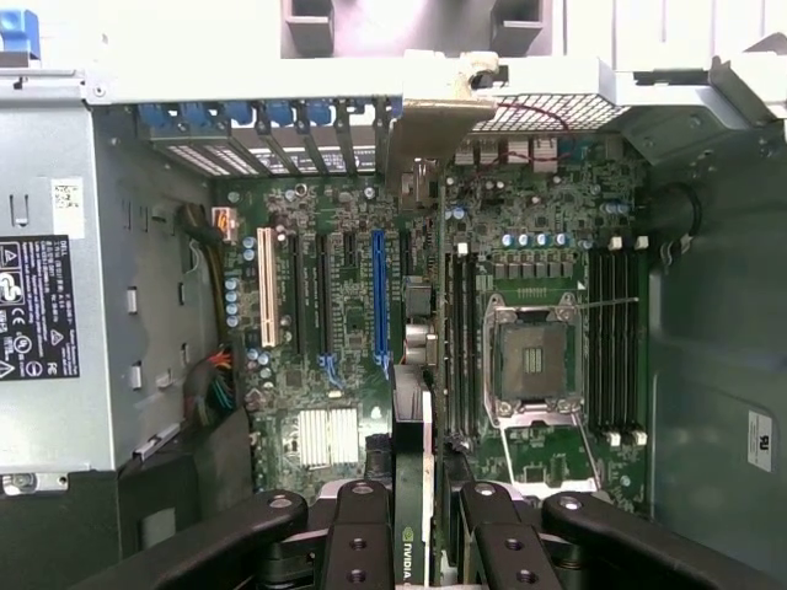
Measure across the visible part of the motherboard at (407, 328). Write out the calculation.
Actual size: about 31.6 cm
Edges: (231, 333), (646, 323)
Size in the image = sqrt((646 - 231)^2 + (333 - 323)^2) = 415 px
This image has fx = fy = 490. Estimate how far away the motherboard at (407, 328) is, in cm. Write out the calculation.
Distance = focal length * actual size / size in the image = 490 * 31.6 / 415 = 37.3 cm
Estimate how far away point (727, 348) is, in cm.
28.8
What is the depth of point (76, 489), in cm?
21.9
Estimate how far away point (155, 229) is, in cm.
27.0
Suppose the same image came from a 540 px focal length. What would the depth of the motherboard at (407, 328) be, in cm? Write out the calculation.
Distance = focal length * actual size / size in the image = 540 * 31.6 / 415 = 41.1 cm
